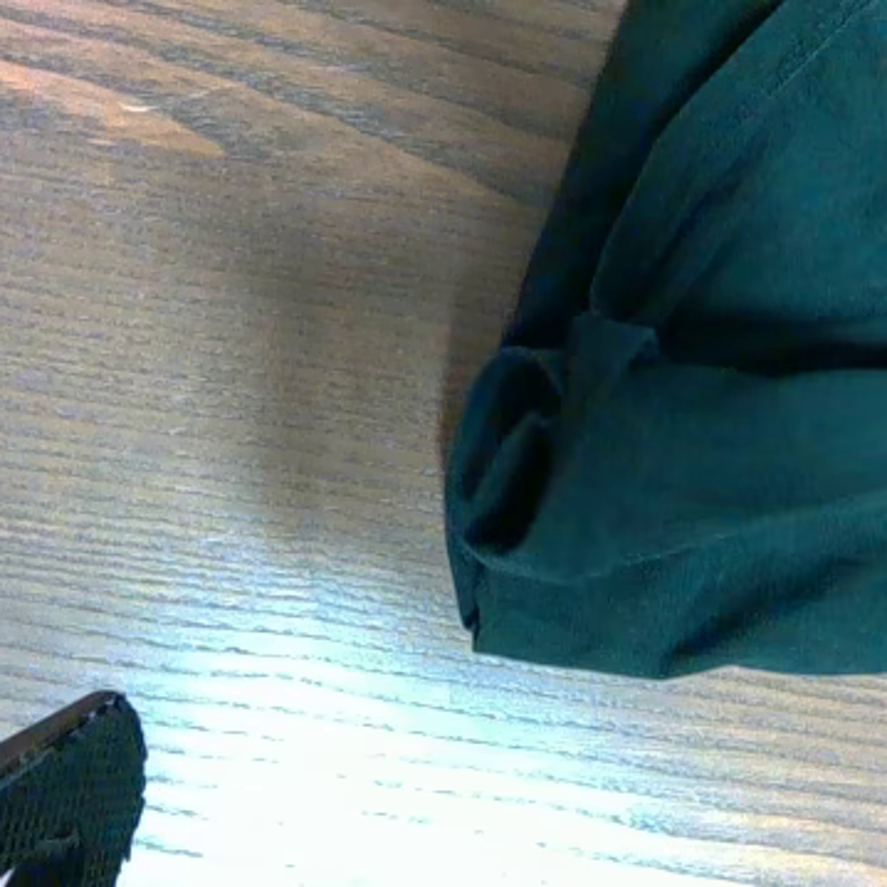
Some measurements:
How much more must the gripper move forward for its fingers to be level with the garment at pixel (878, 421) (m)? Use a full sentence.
Moving straight along its axis, the tool tip reaches the level of the garment at pixel (878, 421) after 0.132 meters.
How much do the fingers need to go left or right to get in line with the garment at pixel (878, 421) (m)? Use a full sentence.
The left/right displacement of the garment at pixel (878, 421) relative to the tool tip is 0.103 meters right.
